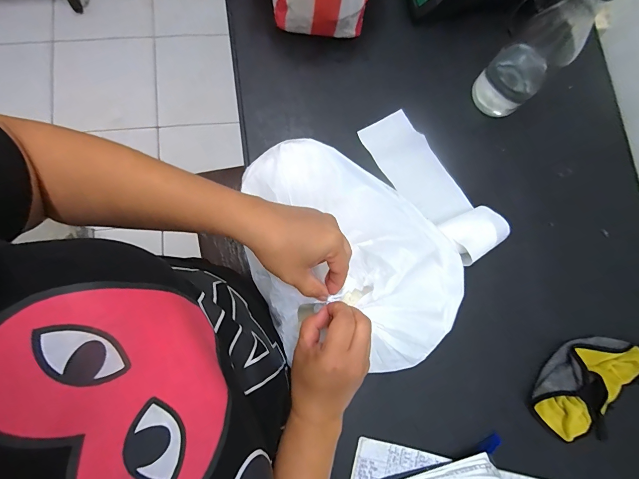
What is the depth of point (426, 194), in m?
0.574
